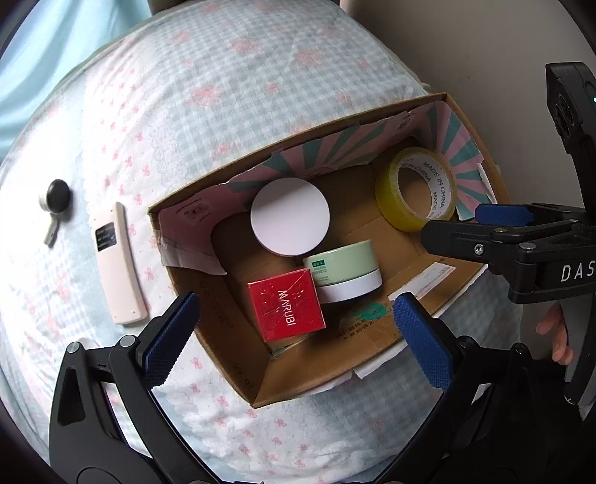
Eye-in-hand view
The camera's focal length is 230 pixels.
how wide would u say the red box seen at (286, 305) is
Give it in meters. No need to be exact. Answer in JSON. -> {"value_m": 0.04}
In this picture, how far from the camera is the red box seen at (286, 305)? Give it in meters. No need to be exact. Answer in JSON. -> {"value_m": 0.14}
